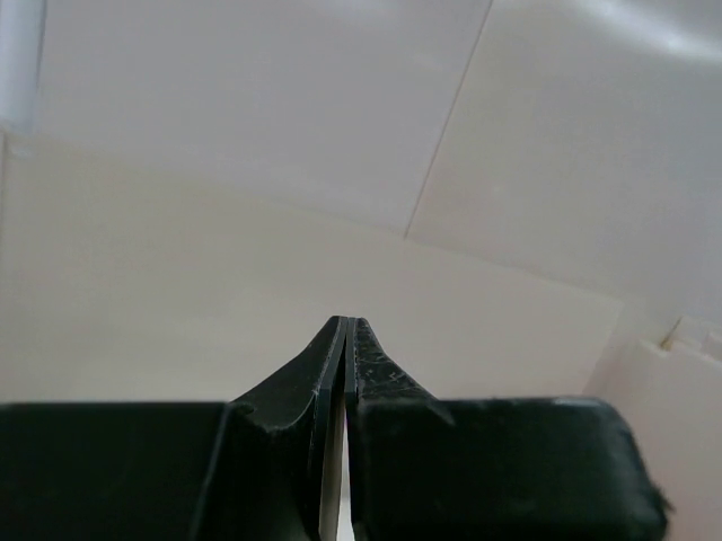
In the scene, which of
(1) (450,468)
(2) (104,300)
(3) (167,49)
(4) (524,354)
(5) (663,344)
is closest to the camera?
(1) (450,468)

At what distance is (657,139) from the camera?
2.762 feet

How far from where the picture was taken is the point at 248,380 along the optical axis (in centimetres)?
81.9

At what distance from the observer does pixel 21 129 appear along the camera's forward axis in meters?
0.602

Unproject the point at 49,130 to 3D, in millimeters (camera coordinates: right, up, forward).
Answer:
(-440, 205, 610)

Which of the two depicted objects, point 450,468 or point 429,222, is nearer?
point 450,468

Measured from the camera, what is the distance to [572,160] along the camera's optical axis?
0.815 metres

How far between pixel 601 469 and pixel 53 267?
812mm

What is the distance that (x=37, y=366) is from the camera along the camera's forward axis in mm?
724

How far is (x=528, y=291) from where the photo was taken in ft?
2.926

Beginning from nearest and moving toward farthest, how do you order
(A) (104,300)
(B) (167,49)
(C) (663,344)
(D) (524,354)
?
(B) (167,49), (A) (104,300), (D) (524,354), (C) (663,344)

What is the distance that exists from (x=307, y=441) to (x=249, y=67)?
0.696 m

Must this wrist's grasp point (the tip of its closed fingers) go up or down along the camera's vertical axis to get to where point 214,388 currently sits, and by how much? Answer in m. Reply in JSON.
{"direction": "down", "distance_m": 0.189}

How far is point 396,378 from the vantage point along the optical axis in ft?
0.297

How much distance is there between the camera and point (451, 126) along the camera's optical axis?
74.1 centimetres

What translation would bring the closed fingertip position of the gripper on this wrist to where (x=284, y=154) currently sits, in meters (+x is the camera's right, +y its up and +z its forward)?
(-0.119, 0.209, 0.546)

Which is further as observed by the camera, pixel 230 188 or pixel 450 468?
pixel 230 188

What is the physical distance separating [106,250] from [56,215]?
8.2 centimetres

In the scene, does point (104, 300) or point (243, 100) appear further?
point (104, 300)

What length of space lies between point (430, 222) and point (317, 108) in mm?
274

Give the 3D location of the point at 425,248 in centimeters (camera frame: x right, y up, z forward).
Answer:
(11.2, 5.2, 80.5)

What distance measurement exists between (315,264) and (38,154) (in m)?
0.431

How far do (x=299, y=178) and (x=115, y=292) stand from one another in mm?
349

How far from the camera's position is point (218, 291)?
74.5 cm

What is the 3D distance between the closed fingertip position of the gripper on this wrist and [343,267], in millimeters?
632

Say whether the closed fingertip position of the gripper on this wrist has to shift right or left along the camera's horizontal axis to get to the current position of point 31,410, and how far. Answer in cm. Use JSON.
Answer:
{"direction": "left", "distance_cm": 2.0}

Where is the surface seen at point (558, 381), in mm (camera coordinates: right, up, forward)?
(443, -238, 998)
